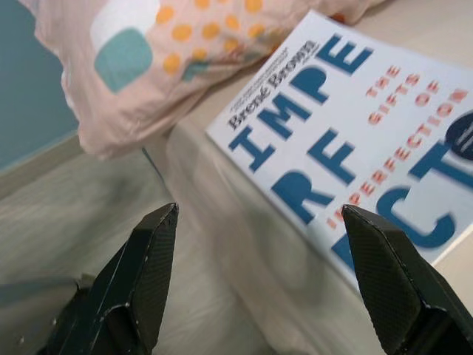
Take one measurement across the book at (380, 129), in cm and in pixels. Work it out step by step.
Real size ~ 14.4 cm
Opposite edges: (295, 226), (440, 62)
Size in the image = sqrt((440 - 295)**2 + (226 - 62)**2) = 219 px
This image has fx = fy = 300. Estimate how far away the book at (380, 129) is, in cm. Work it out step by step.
Distance from the camera = focal length * real size / size in the image = 300 * 14.4 / 219 = 19.7 cm
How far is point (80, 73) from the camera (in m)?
0.257
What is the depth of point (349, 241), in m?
0.108
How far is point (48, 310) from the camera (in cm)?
28.8
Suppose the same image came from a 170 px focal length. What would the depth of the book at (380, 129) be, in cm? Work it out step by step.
Distance from the camera = focal length * real size / size in the image = 170 * 14.4 / 219 = 11.2 cm
